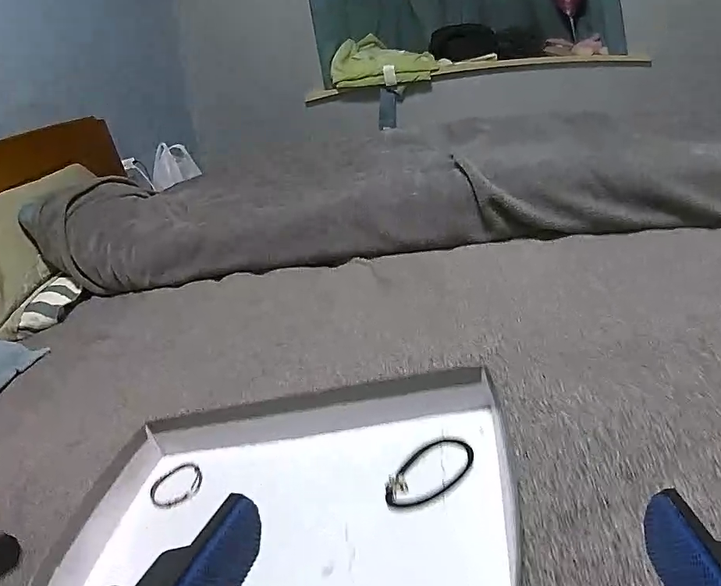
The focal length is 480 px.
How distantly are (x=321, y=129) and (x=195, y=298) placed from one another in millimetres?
1694

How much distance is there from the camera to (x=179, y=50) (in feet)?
7.381

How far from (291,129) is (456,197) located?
1.816m

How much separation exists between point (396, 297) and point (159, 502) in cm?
34.6

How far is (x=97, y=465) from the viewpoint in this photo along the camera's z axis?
389 millimetres

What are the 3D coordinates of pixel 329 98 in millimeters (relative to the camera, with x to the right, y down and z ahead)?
(-176, -939, 2198)

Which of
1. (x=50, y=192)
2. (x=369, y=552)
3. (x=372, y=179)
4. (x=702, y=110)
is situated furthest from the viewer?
(x=702, y=110)

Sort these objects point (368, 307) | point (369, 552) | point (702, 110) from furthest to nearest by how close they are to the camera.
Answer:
point (702, 110)
point (368, 307)
point (369, 552)

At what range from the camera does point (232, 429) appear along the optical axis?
35.9 cm

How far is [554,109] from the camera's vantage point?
1976 mm

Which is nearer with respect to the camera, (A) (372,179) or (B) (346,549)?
(B) (346,549)

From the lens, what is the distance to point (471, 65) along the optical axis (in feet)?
6.562

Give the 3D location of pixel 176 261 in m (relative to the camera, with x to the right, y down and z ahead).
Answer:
(-0.364, -0.072, 0.904)

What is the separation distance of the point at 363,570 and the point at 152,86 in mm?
2417

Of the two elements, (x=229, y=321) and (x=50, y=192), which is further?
(x=50, y=192)

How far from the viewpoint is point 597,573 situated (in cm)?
17.2

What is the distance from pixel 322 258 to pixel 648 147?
1.784 feet

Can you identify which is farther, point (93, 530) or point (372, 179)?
point (372, 179)

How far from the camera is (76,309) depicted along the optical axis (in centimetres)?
99.4

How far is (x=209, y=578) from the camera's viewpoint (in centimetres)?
8.1

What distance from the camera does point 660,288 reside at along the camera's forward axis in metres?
0.420

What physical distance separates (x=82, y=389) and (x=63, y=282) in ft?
1.960

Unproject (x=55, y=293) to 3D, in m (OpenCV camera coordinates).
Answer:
(-0.741, -0.029, 0.996)
